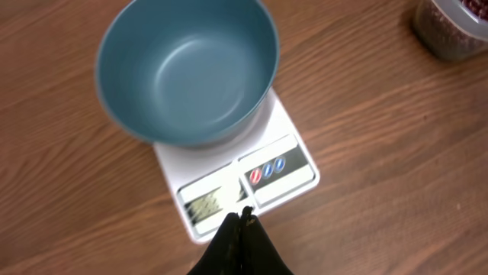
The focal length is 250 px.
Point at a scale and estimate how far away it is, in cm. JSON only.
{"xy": [253, 171], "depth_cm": 26.9}
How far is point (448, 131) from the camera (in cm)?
27.8
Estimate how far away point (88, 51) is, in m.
0.36
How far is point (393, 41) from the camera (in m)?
0.32
